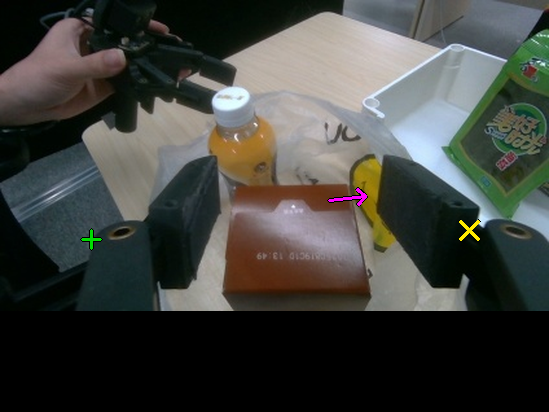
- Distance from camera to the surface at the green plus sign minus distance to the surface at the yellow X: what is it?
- 973 mm
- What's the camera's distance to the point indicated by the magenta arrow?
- 318 mm
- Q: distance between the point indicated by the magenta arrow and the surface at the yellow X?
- 254 mm
